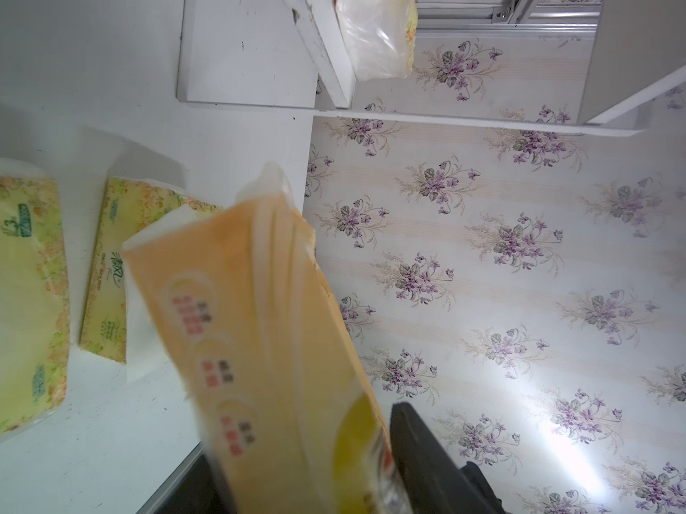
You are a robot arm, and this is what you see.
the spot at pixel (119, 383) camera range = 247 mm
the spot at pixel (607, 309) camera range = 654 mm
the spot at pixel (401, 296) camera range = 727 mm
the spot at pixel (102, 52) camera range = 190 mm
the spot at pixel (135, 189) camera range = 198 mm
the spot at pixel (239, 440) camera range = 66 mm
